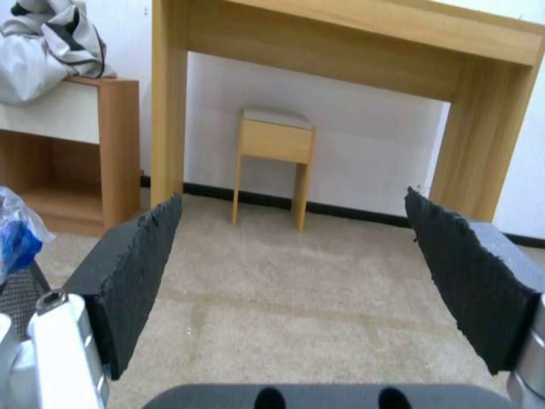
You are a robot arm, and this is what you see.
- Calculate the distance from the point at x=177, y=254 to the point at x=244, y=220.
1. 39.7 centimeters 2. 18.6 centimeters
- 1
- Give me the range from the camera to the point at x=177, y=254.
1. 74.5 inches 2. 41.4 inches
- 2
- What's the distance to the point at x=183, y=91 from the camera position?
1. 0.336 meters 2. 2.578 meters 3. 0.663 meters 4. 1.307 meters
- 4
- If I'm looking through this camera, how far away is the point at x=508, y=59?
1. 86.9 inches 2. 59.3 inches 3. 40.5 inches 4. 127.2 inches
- 3
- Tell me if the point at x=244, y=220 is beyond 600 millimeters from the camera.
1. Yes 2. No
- 1
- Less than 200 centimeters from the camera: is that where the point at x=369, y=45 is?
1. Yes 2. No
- 1
